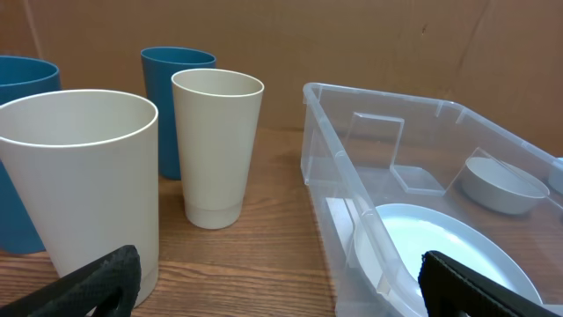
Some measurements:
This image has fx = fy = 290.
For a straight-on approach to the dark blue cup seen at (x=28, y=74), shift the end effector 23.7 cm left and 2.7 cm up.
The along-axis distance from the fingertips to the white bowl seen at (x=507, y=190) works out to 25.1 cm.
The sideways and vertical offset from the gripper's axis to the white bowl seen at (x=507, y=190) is 30.1 cm right and 13.2 cm down.
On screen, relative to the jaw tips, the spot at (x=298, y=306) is lower.
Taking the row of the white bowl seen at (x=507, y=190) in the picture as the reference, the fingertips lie below it.
